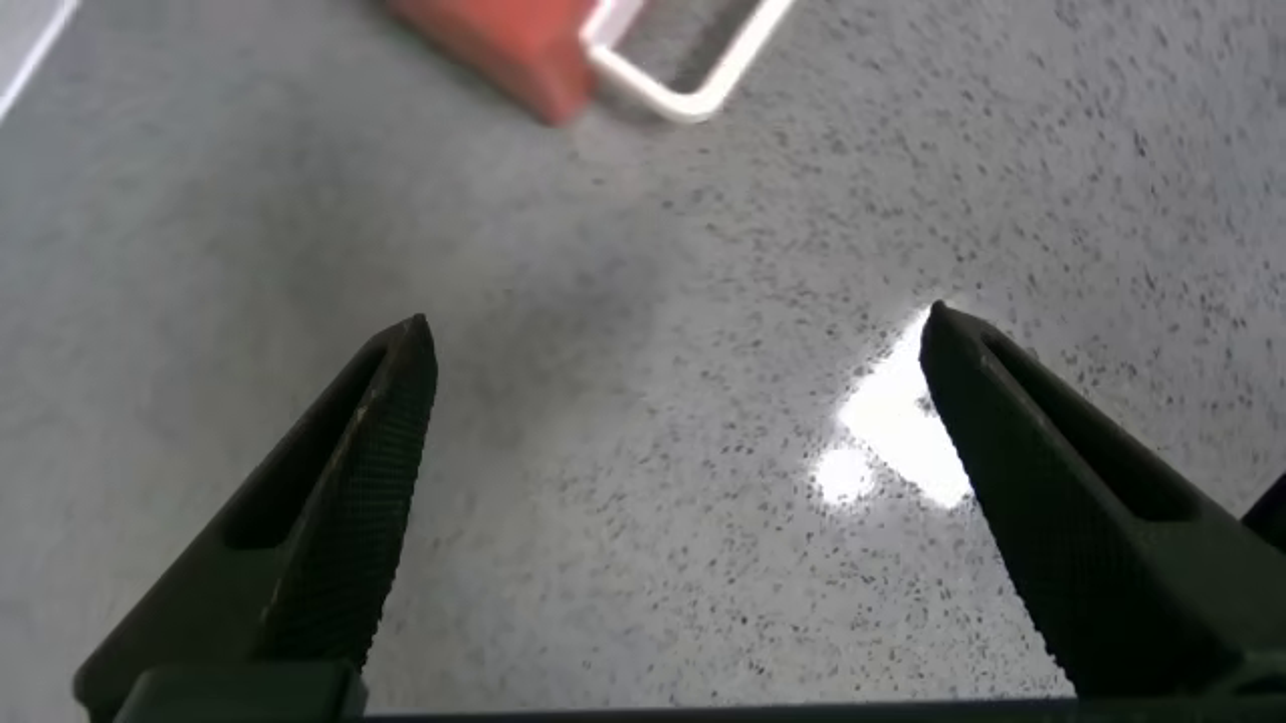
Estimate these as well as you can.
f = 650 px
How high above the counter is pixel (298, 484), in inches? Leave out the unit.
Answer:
8.3
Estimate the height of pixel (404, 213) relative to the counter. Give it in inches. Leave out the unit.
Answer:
0.0
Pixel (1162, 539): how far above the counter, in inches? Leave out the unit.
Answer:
8.6
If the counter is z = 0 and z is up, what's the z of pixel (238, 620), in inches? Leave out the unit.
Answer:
9.1
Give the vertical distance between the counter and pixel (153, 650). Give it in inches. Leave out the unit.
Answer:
9.2
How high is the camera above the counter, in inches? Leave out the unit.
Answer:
11.4
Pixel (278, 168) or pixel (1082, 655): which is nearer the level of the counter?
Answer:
pixel (278, 168)
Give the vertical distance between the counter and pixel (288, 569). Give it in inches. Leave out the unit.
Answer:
8.8
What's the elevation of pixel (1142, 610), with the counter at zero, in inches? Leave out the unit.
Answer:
8.7
